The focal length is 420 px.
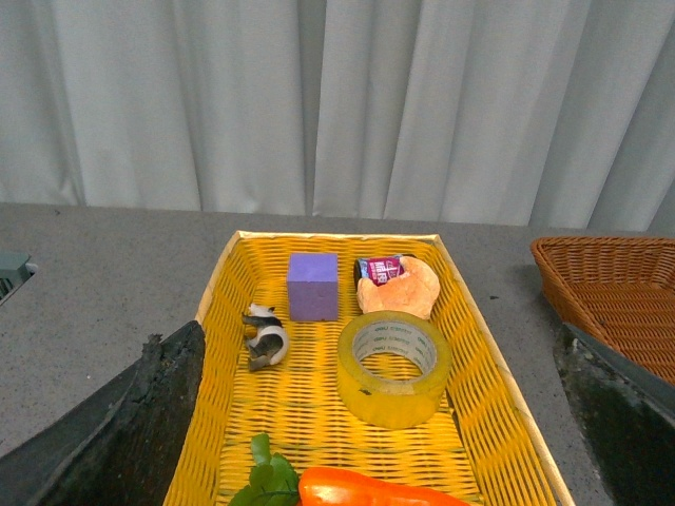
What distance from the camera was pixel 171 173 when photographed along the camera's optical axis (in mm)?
690

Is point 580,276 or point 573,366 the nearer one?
point 573,366

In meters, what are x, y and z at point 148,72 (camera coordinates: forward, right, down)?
(0.601, -0.272, -0.270)

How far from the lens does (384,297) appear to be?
1.541ft

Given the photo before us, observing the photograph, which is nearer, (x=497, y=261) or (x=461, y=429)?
(x=461, y=429)

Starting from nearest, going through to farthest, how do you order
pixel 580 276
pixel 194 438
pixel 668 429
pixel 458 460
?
pixel 668 429 < pixel 194 438 < pixel 458 460 < pixel 580 276

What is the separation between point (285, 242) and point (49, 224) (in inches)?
16.33

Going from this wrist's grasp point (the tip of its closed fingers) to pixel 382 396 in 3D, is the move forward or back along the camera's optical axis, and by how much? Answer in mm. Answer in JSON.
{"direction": "forward", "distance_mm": 254}

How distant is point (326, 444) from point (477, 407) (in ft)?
0.45

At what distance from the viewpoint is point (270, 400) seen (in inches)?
15.59

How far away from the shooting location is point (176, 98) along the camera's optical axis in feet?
2.06

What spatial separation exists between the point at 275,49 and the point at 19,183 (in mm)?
501

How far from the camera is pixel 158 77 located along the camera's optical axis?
606mm

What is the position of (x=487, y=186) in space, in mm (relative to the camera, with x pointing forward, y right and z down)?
(700, 251, -122)

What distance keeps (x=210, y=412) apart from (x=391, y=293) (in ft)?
0.73

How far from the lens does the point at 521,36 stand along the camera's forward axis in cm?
57.2

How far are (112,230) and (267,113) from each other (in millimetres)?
306

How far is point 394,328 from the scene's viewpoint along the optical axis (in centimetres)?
43.3

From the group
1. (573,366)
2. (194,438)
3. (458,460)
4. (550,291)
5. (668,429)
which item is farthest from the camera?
(550,291)

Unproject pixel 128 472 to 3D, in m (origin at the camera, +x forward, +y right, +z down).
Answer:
(0.070, -0.035, 0.036)

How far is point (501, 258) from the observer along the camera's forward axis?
25.62 inches

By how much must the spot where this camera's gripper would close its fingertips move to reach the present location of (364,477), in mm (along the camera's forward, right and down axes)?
(209, 10, 143)

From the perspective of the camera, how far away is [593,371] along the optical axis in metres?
0.09

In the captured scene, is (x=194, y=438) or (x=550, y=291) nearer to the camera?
(x=194, y=438)

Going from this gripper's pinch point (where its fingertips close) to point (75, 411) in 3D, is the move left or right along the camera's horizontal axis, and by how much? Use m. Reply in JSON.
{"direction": "left", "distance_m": 0.053}

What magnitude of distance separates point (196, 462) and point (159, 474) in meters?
0.27

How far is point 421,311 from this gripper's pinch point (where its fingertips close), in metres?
0.37
